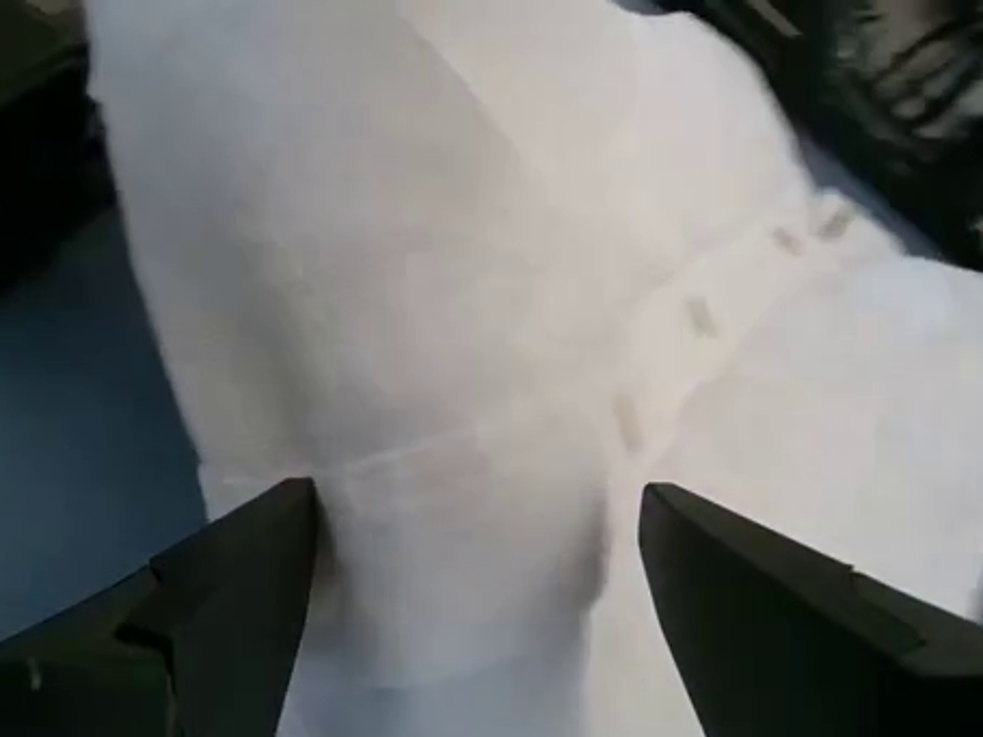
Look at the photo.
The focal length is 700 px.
How far would the fingers have to move in a straight line to touch the raised white cloth at pixel (450,390) (cm)? Just the number.
1.9

